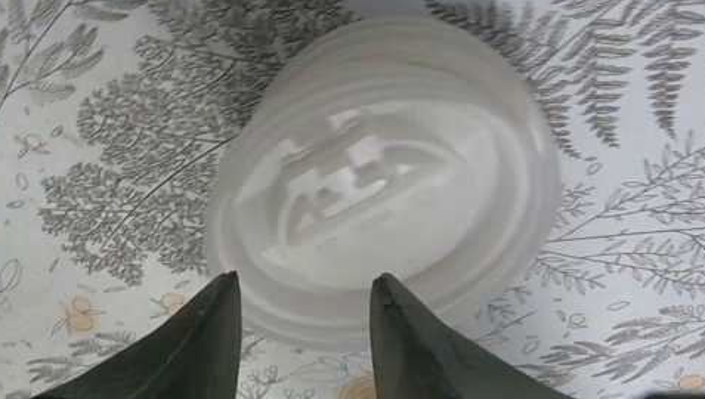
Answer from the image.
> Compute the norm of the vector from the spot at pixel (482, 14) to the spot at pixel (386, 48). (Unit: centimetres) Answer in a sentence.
The vector from the spot at pixel (482, 14) to the spot at pixel (386, 48) has a length of 3.6 centimetres.
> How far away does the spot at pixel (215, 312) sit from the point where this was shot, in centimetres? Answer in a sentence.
The z-distance from the camera to the spot at pixel (215, 312) is 11.3 centimetres.
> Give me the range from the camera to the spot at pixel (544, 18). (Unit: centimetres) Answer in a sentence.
Relative to the camera, the spot at pixel (544, 18) sits at a depth of 19.7 centimetres.
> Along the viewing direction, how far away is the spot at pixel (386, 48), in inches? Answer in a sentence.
In this image, the depth of the spot at pixel (386, 48) is roughly 7.1 inches.
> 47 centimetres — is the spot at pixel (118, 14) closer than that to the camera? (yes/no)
Yes
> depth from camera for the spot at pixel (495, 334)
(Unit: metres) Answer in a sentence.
The distance from the camera to the spot at pixel (495, 334) is 0.275 metres.
